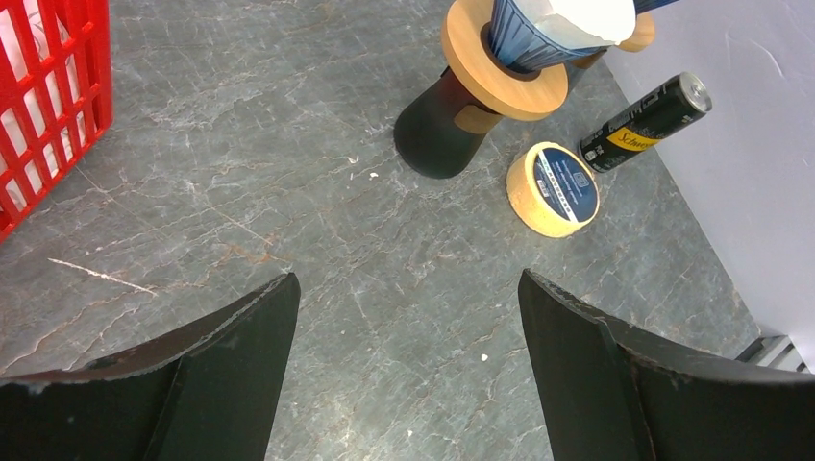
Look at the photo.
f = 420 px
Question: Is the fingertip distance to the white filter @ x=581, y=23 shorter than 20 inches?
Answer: Yes.

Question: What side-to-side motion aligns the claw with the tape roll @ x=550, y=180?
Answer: From here, 6.0 inches to the right.

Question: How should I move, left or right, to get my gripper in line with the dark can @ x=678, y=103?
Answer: That's right.

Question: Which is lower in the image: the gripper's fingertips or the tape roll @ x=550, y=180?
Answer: The gripper's fingertips are lower in the image.

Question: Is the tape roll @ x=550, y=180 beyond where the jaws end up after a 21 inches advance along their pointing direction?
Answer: No.

